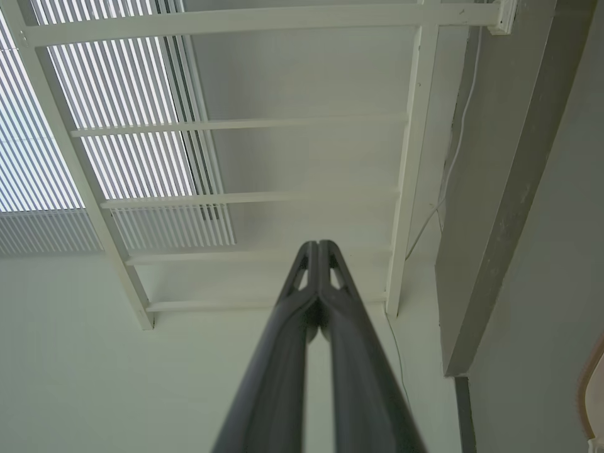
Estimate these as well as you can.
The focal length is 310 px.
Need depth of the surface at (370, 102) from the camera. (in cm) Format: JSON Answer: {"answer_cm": 91.8}
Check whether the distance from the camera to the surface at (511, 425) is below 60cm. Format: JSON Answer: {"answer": false}
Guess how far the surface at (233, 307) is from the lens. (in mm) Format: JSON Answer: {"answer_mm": 1058}
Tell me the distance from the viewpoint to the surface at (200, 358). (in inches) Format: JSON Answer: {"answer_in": 40.6}
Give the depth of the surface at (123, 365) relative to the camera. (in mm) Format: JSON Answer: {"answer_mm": 1037}
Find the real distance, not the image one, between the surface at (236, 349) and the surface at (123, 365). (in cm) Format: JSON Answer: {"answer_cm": 38.6}
